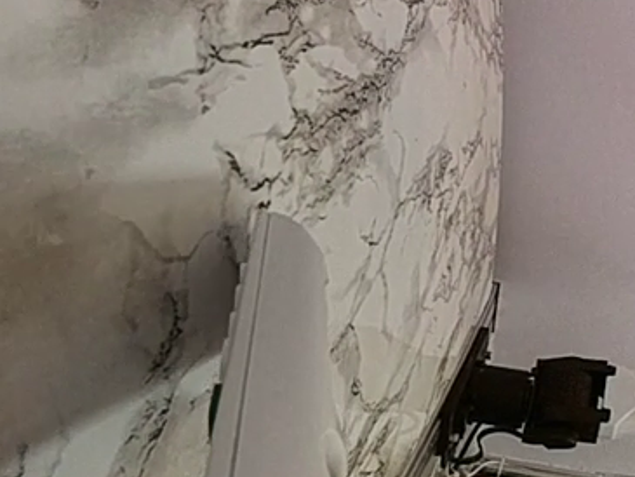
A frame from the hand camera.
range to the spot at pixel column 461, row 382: 54.3 centimeters
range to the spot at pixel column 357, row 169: 24.2 centimeters
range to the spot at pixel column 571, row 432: 49.8 centimeters
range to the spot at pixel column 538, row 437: 51.7 centimeters
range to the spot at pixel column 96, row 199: 11.1 centimeters
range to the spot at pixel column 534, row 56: 65.8 centimeters
